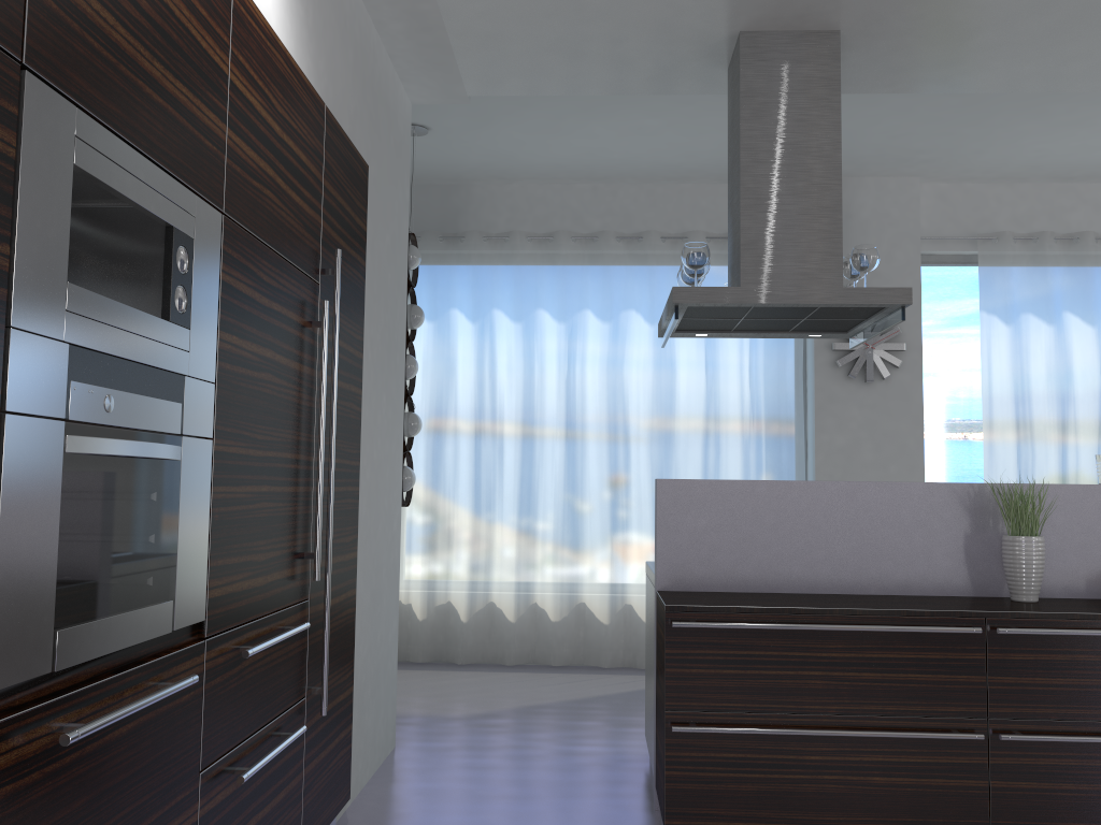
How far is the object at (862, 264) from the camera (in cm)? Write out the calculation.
Opposite edges: (865, 245), (865, 288)
True size ≈ 18.6 cm
Size in pixels = 288 - 245 = 43 px
Focal length ≈ 950 px
Distance = focal length · true size / size in pixels = 950 · 18.6 / 43 = 410.9 cm
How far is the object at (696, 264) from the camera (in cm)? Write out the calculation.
Opposite edges: (697, 241), (694, 286)
True size ≈ 19.5 cm
Size in pixels = √((697 - 694)² + (286 - 241)²) = 45 px
Distance = focal length · true size / size in pixels = 950 · 19.5 / 45 = 411.7 cm
